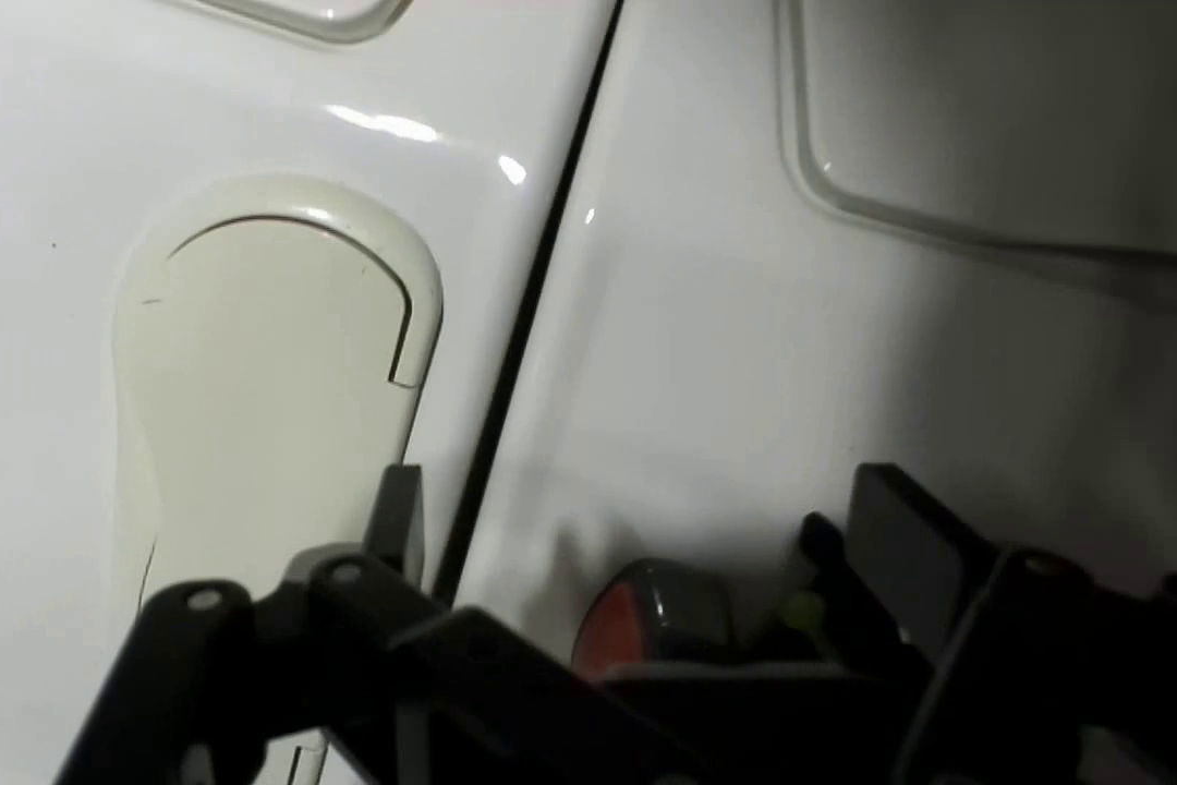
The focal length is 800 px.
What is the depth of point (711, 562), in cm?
36.5
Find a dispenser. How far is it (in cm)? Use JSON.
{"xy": [266, 405], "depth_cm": 35.5}
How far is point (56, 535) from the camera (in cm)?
40.6
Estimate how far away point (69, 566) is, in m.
0.410
